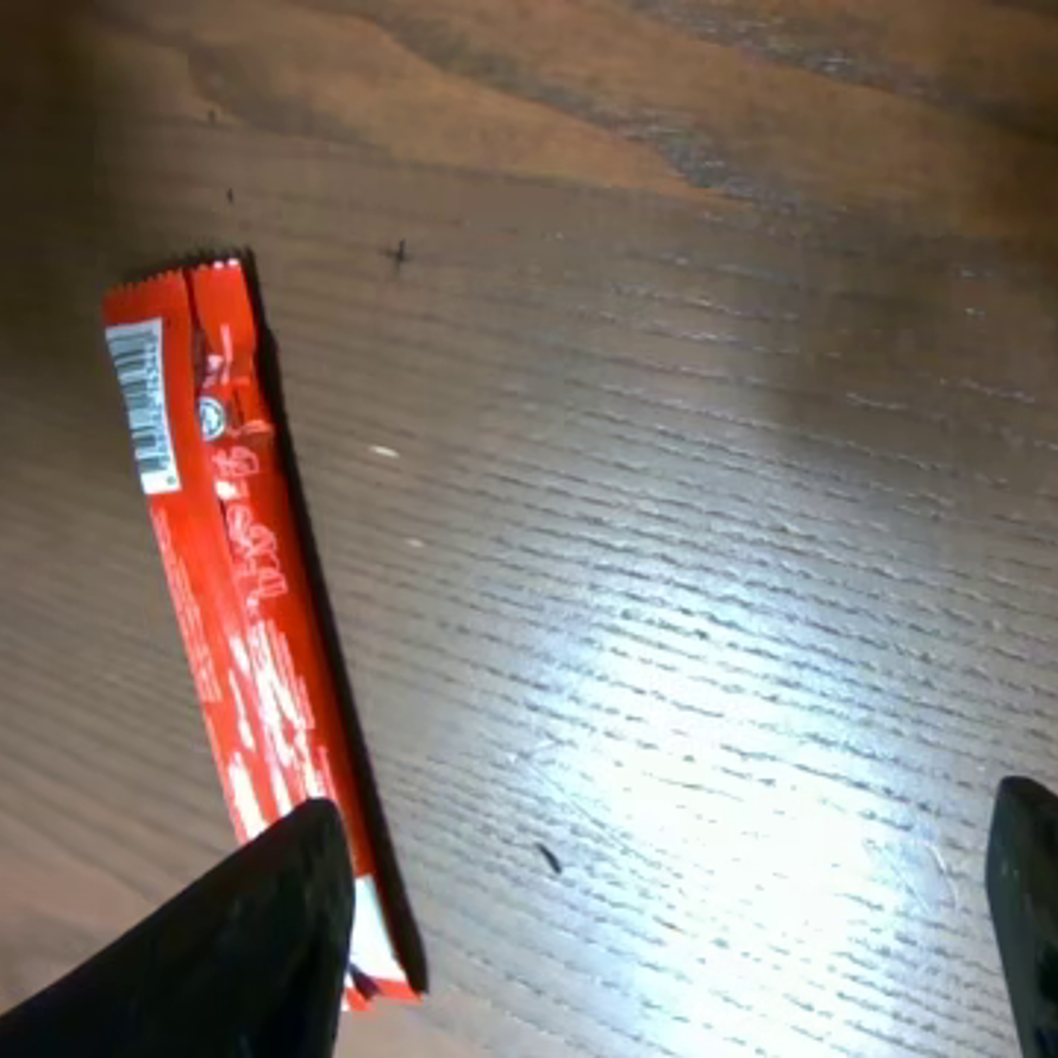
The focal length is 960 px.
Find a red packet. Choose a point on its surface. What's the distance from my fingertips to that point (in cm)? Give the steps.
Where the fingertips would meet: pixel (647, 875), depth ~ 9.5 cm
Red packet: pixel (183, 312), depth ~ 17.6 cm
Ahead = object depth - fingertip depth = 17.6 - 9.5 = 8.1 cm
Right of the fingertips ~ -8.6 cm
Down from the fingertips ~ -7.4 cm
Straight-line distance = sqrt(ahead**2 + right**2 + down**2) = sqrt(8.1**2 + (-8.6)**2 + (-7.4)**2) = 13.9 cm
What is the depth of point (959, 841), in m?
0.16
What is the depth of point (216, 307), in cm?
17.6
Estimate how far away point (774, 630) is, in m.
0.16
